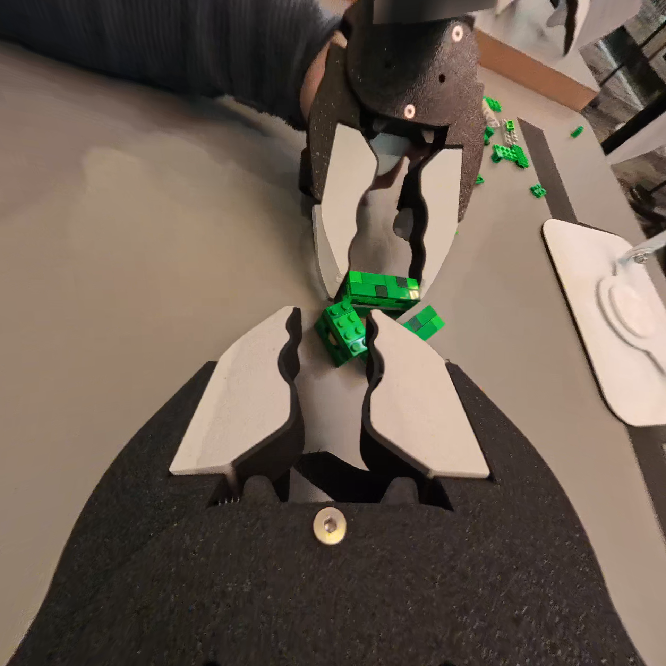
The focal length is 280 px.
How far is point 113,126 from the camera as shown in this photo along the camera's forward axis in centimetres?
18.8

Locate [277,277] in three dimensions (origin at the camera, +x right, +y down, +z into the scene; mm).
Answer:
(-37, -37, 188)

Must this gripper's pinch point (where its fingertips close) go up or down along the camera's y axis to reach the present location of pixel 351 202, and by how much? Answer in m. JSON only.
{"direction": "up", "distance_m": 0.064}

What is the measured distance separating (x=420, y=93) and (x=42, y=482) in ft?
0.83

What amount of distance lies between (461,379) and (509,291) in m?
0.22

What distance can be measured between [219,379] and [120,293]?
112mm

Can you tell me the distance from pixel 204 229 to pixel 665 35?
18.987ft

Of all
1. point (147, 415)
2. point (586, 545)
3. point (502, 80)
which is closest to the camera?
point (586, 545)

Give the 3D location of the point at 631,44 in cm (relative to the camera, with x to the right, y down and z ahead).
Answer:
(347.0, -334.9, 324.4)

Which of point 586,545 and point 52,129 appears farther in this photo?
point 52,129

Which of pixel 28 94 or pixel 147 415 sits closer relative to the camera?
pixel 147 415

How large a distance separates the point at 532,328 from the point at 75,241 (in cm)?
34.1

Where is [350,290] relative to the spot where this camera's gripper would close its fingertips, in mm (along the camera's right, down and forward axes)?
(10, -15, 22)

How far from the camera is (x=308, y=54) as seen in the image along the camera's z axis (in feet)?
0.57

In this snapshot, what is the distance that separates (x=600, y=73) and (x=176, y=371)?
503.6 cm

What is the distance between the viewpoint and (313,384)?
171 mm

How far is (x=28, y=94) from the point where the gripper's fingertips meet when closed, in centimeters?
24.0

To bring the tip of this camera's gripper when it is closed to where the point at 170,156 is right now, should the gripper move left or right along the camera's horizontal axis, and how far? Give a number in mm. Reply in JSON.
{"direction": "left", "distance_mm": 113}

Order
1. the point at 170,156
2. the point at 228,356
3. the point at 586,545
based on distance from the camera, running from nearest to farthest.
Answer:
the point at 586,545 < the point at 228,356 < the point at 170,156

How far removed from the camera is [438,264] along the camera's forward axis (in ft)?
0.59

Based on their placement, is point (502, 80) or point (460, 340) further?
point (502, 80)

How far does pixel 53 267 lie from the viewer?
0.15 metres

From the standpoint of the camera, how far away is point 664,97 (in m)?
1.46

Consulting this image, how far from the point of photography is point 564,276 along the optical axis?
11.40 inches

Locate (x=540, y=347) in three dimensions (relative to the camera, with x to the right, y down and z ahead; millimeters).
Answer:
(184, 13, 247)

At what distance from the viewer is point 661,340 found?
30.1 centimetres

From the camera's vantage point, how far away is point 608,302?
0.953ft
